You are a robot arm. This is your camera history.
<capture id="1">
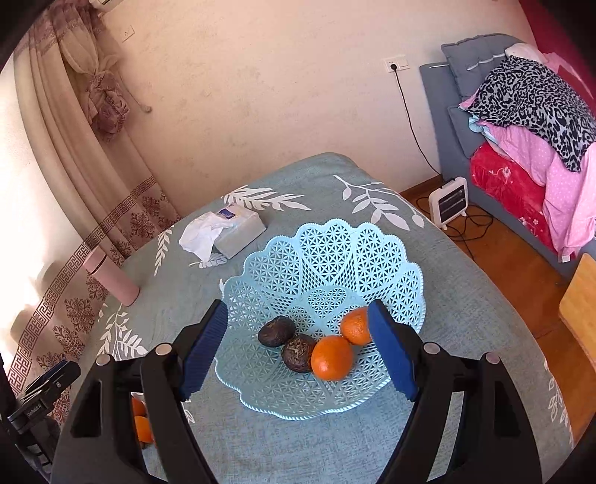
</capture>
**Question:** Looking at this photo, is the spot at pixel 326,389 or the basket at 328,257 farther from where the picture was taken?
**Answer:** Between the spot at pixel 326,389 and the basket at 328,257, the greater distance from the camera belongs to the basket at 328,257.

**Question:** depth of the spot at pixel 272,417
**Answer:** The camera's distance to the spot at pixel 272,417 comes out to 17.6cm.

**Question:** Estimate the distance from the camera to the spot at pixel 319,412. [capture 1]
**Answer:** The spot at pixel 319,412 is at a depth of 13.1cm.

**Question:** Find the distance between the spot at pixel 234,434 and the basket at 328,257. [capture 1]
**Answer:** Between the spot at pixel 234,434 and the basket at 328,257, the distance is 23.6cm.

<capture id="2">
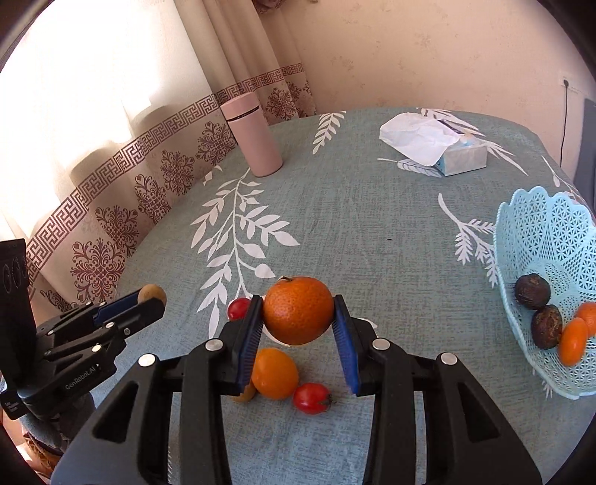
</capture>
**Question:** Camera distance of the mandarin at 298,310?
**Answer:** By my estimate, the mandarin at 298,310 is 10.6cm from the camera.

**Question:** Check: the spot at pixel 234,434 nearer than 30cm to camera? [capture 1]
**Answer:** yes

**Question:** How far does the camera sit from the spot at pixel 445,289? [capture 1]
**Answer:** The camera is separated from the spot at pixel 445,289 by 19.4cm.

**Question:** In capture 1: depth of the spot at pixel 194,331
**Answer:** From where the picture was taken, the spot at pixel 194,331 is about 8.4cm away.

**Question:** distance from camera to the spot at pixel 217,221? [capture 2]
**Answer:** The spot at pixel 217,221 is at a depth of 35.7cm.

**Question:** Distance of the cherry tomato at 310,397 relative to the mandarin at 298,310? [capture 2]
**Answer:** In the real scene, the mandarin at 298,310 and the cherry tomato at 310,397 are separated by 8.5cm, point to point.

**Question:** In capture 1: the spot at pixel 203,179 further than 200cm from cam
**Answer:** no

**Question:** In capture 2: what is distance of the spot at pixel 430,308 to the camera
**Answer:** In camera coordinates, the spot at pixel 430,308 has a depth of 17.1cm.

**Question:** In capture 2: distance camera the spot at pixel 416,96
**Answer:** The range from the camera to the spot at pixel 416,96 is 82.1cm.

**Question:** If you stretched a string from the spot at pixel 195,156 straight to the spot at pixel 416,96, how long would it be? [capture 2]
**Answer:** Between the spot at pixel 195,156 and the spot at pixel 416,96, the distance is 100.9cm.

